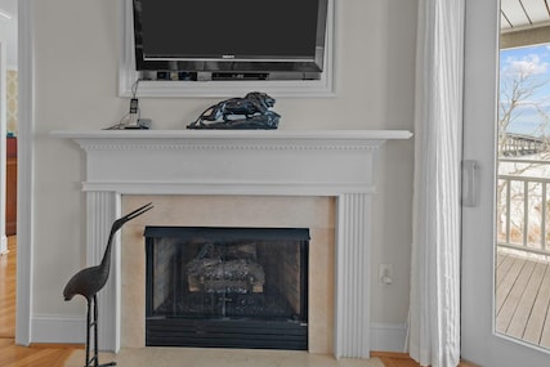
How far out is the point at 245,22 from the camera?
6.82 feet

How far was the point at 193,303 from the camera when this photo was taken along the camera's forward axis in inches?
93.6

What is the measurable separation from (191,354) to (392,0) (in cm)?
213

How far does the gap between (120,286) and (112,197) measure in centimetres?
48

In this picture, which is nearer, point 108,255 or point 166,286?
point 108,255

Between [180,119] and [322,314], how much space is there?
128cm

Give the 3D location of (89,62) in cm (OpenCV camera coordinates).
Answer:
(-100, -65, 216)

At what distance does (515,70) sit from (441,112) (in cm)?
41

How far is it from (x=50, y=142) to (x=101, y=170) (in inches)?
13.1

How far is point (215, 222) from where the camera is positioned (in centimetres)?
228

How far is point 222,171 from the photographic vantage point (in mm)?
2212

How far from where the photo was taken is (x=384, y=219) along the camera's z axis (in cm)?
238

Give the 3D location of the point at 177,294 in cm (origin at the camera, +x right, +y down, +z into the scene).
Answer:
(-55, 61, 237)

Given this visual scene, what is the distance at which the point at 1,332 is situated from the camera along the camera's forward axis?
237cm

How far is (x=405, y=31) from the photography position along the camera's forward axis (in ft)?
7.48

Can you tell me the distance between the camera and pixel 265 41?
2.11 metres

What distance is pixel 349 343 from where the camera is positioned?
92.4 inches

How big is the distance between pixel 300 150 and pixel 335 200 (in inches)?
12.9

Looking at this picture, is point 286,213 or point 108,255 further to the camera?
point 286,213

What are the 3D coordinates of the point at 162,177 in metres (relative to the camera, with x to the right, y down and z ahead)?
(-0.59, -0.03, 2.19)
